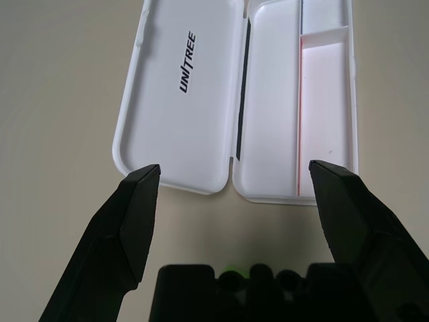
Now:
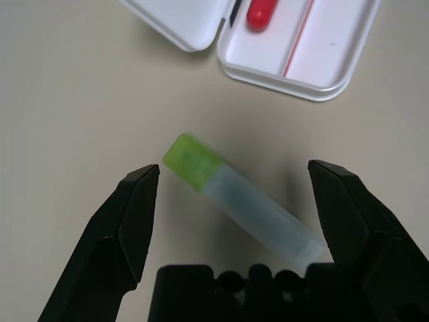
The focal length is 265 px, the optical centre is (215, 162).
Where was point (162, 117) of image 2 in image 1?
[201, 253]
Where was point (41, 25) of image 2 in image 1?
[82, 194]
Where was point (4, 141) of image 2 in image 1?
hidden
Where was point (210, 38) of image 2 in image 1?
[225, 178]
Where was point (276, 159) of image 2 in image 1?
hidden
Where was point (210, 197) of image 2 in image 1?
out of view
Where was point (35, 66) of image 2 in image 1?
[81, 230]
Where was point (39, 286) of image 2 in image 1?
out of view
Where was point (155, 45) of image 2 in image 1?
[178, 190]
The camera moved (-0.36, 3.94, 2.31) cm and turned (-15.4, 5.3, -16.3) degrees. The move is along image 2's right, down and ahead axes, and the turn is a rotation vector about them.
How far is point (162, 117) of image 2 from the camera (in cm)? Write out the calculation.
Same point in image 1: (201, 253)
Lens distortion: small
Corrected for the turn = (201, 253) rotated by (15.4, -5.3, 16.3) degrees = (163, 169)
Parallax in y = 169 − 117 = 52 px
Pixels from centre = 169 − 162 = 7 px
Depth = (focal length × move down − pixels from centre × move ahead) / parallax = (265 × 3.94 − 7 × 2.31) / 52 = (1044.1 − 16.17) / 52 = 1027.93 / 52 = 19.8 cm
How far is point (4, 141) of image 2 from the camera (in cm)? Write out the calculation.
Same point in image 1: hidden, so can't triangulate
Depth ≈ 22.2 cm
